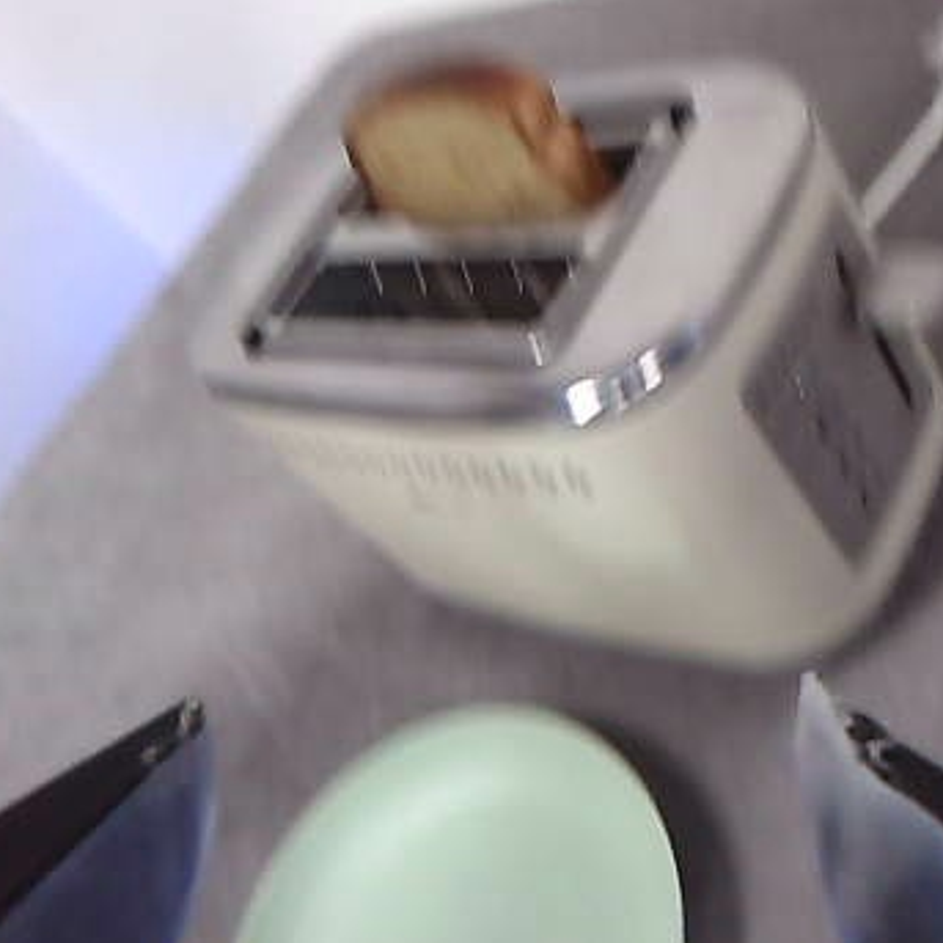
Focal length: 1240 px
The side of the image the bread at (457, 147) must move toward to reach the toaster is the right.
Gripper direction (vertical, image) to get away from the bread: down.
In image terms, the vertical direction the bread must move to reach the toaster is down.
